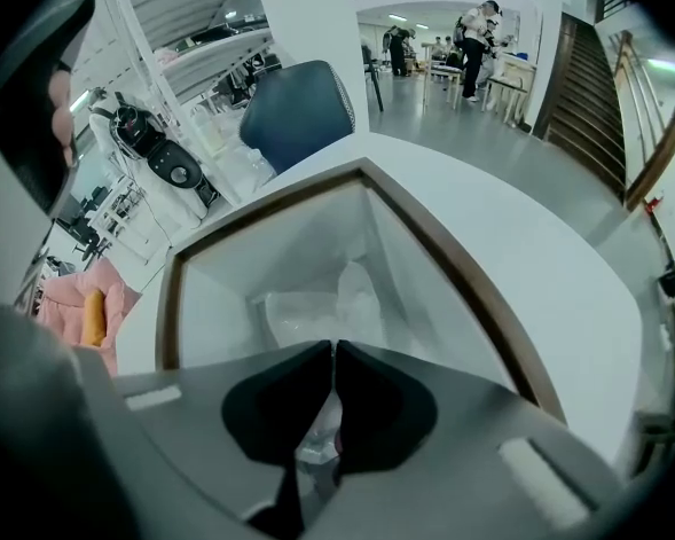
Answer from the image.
Give me the depth of pixel 213,150. Answer in millimeters. Leave out the unit.
536
Estimate how far pixel 182,198 lies from pixel 265,107 in the physical scene. Answer in millimeters. Leave out the unit.
1449
depth from camera for pixel 265,107
Answer in millimeters. Leave out the unit.
420
Is pixel 182,198 at a shallower depth than pixel 290,132?
No.
Camera-to-pixel 217,209 range? Answer in millimeters. Leave out the unit.
1413
Pixel 183,201 is how far from the camera? Answer in millimeters. Leave out the unit.
1242
